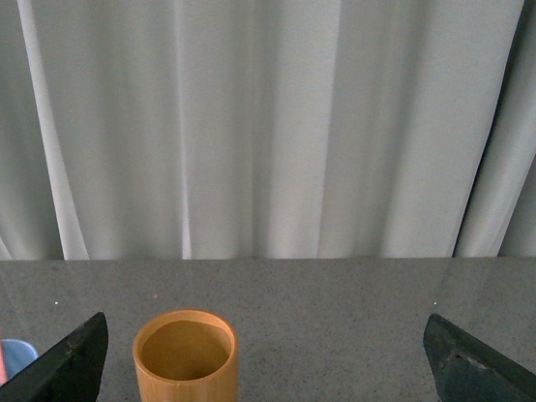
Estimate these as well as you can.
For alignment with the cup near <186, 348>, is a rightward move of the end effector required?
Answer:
No
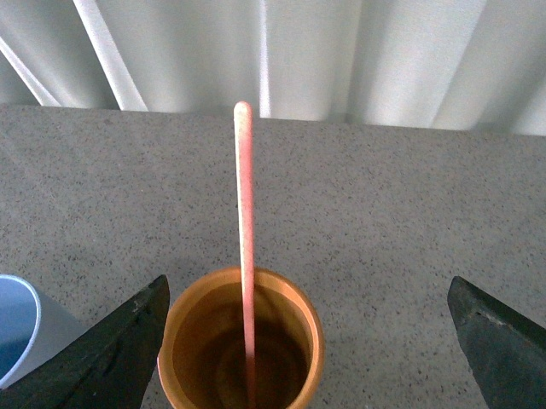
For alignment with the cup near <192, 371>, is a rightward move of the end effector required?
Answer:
No
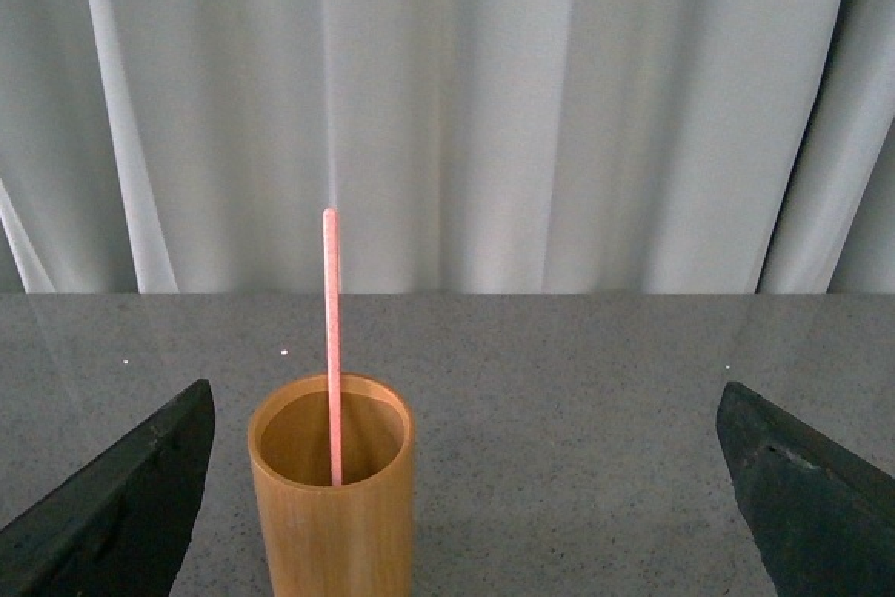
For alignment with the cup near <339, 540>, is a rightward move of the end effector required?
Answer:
No
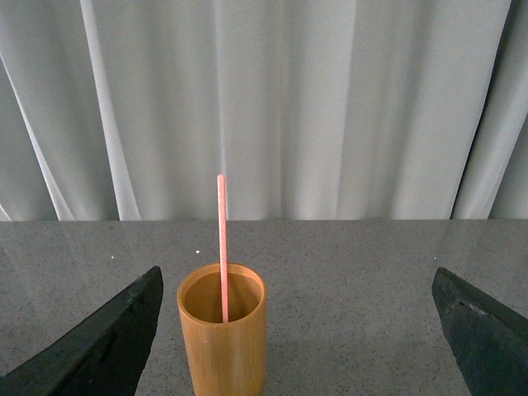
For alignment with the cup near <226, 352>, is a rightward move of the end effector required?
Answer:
No
